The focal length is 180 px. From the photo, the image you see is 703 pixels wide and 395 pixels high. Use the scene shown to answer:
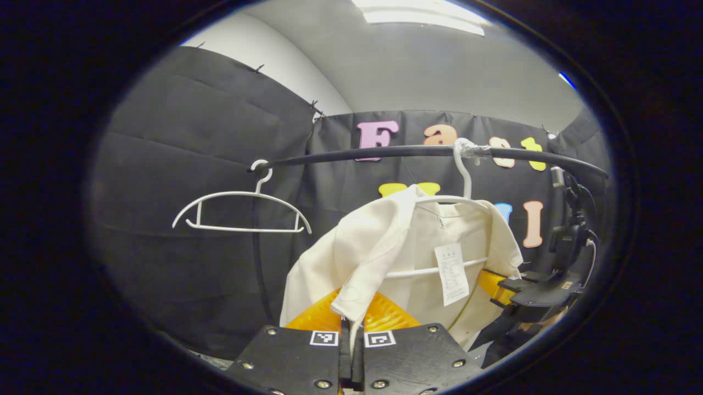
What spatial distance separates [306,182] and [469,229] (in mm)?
975

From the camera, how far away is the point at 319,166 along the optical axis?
41.73 inches

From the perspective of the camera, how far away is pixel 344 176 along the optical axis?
3.293 feet

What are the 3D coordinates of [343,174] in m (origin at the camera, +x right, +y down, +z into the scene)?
(-0.043, -0.177, 1.008)

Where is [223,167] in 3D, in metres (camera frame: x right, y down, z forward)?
(-0.576, -0.175, 0.632)

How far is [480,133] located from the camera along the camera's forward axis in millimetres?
820

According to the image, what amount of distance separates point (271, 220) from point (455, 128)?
50.27 inches

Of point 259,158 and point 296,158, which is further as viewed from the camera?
point 259,158

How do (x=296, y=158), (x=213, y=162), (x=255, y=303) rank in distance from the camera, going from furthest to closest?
1. (x=255, y=303)
2. (x=213, y=162)
3. (x=296, y=158)

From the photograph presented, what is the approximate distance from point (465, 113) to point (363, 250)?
132.5cm

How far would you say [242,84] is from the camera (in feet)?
2.134

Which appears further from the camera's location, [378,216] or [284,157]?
[284,157]

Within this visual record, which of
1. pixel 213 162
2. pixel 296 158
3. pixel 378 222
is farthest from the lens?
pixel 213 162

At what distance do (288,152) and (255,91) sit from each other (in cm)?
52.9

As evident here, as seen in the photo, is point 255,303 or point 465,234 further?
point 255,303

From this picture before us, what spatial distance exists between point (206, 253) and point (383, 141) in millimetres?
1182

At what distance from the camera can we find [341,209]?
95.6 centimetres

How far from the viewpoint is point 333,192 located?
994 millimetres

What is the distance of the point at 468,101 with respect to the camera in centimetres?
152.2

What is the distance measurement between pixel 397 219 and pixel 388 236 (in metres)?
0.019

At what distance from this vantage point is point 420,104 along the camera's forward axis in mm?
1911

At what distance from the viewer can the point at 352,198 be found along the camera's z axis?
0.955m

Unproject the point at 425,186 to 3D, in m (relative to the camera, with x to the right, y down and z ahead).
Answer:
(0.389, -0.087, 0.849)
